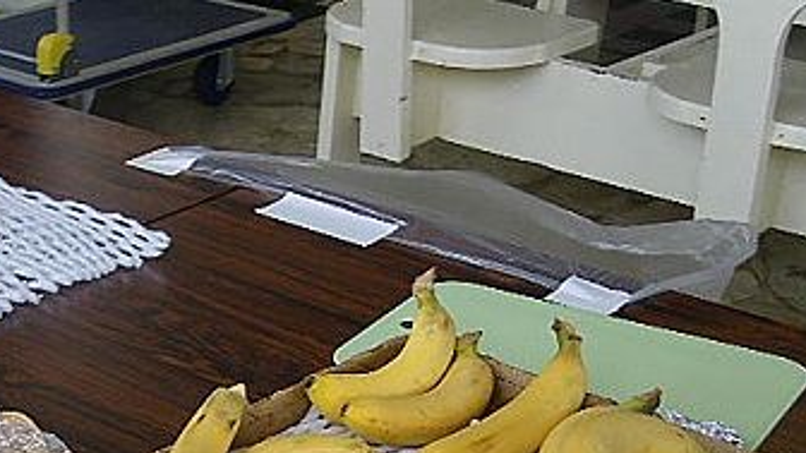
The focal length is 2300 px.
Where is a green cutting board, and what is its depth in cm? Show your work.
Position in the image: (617, 358)
Edge pixels: (392, 310), (795, 396)
Apparent size = sqrt((795 - 392)**2 + (396 - 310)**2) = 412 px
Physical size ~ 31.3 cm
Distance from the camera = focal length * physical size / apparent size = 2300 * 31.3 / 412 = 174.7 cm
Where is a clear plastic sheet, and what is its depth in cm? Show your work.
Position in the image: (497, 224)
Edge pixels: (161, 152), (732, 272)
Apparent size = sqrt((732 - 161)**2 + (272 - 152)**2) = 583 px
Physical size ~ 51.8 cm
Distance from the camera = focal length * physical size / apparent size = 2300 * 51.8 / 583 = 204.4 cm
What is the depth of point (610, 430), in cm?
147.7
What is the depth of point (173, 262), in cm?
193.3
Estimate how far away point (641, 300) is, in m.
1.861
